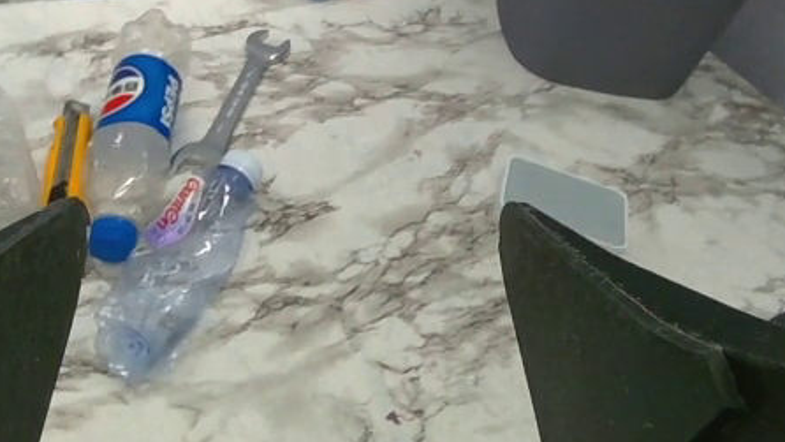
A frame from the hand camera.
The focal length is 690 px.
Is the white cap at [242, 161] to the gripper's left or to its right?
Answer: left
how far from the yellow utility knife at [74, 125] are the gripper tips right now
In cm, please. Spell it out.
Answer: forty-three centimetres
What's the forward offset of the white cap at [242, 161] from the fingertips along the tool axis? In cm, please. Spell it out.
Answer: twenty-three centimetres
